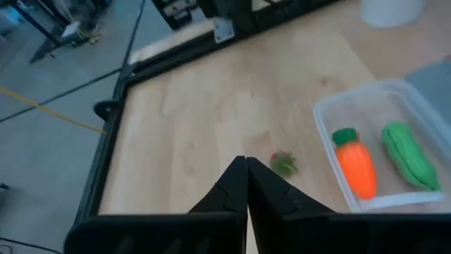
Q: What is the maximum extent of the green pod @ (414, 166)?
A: It comes to about 85 mm.
